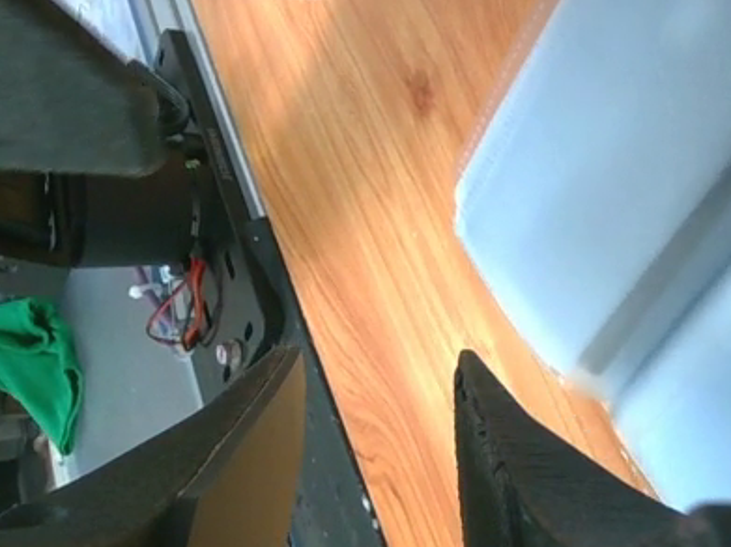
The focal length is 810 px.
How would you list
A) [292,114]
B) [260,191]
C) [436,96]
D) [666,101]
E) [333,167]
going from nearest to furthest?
[666,101] → [436,96] → [333,167] → [292,114] → [260,191]

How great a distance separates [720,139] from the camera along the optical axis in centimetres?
14.8

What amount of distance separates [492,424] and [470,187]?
0.392 feet

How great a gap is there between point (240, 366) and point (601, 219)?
0.226 m

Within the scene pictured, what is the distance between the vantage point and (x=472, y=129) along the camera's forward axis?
0.230 m

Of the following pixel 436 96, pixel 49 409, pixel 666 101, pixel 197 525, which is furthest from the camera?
pixel 49 409

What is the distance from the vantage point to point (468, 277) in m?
0.234

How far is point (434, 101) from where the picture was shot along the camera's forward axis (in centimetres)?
24.6

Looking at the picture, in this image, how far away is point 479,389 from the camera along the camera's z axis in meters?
0.117

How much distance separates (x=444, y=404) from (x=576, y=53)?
0.381 feet

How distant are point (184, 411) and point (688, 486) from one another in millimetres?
347

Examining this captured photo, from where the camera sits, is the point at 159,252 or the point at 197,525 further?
the point at 159,252

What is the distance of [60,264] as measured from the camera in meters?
0.349

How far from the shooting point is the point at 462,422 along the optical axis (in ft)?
0.373

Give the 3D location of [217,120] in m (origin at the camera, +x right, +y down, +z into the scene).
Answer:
(-0.073, -0.076, 0.403)

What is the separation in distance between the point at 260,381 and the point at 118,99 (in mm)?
48

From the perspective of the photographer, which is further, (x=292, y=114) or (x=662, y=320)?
(x=292, y=114)

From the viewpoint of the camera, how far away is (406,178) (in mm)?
260

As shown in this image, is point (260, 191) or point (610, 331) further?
point (260, 191)

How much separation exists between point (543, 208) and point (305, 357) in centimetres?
16.2

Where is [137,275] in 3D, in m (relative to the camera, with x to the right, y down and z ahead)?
(-0.139, 0.001, 0.501)

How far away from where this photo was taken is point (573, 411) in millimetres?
201

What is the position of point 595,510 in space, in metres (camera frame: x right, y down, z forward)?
(0.021, 0.022, 0.074)
